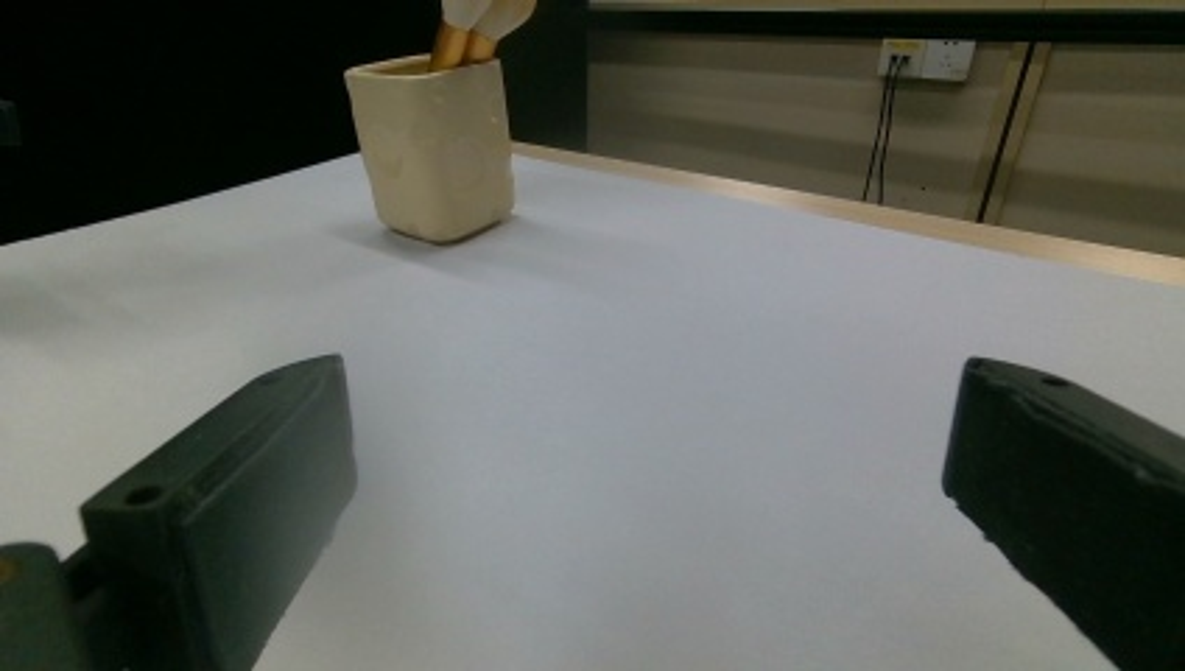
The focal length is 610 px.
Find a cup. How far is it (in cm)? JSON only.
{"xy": [429, 116], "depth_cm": 36.4}
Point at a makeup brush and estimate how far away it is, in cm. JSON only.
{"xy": [459, 29], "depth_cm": 36.6}
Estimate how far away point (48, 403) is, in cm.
27.7
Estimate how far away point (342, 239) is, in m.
0.430
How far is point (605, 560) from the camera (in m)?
0.189
